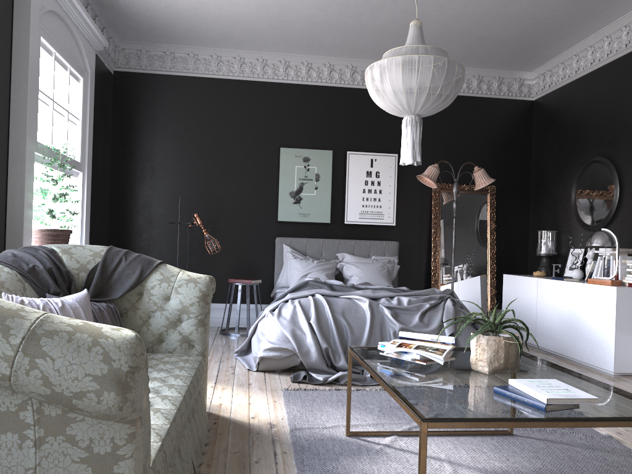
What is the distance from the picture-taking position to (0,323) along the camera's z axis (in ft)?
4.20

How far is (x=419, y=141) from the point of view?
4.30 meters

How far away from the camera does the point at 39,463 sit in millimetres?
1466

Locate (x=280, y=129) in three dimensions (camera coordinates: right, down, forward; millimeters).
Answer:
(-511, -1698, 7873)

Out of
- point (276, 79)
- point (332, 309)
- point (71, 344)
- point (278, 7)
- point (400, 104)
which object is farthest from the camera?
point (276, 79)

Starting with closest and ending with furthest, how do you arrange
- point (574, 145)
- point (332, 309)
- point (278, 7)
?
point (332, 309) < point (278, 7) < point (574, 145)

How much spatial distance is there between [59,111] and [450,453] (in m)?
4.62

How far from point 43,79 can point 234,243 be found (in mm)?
3514

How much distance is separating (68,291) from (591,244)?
16.4 ft

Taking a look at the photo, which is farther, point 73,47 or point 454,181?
point 454,181

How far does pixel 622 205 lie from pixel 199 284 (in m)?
5.05

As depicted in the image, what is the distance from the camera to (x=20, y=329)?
1.29m

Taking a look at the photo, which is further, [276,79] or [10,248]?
[276,79]

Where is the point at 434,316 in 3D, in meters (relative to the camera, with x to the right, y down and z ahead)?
(1.15, 0.67, 5.32)

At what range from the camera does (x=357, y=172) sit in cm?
796

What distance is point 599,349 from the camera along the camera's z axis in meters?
5.59

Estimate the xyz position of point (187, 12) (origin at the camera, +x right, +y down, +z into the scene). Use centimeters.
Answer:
(-153, -280, 649)

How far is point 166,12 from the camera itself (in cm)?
652

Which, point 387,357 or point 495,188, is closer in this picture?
point 387,357

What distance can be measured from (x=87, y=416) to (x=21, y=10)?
421 cm

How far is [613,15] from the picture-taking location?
6177 millimetres

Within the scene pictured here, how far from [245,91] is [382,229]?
2813 mm

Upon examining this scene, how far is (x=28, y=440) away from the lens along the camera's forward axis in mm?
1460
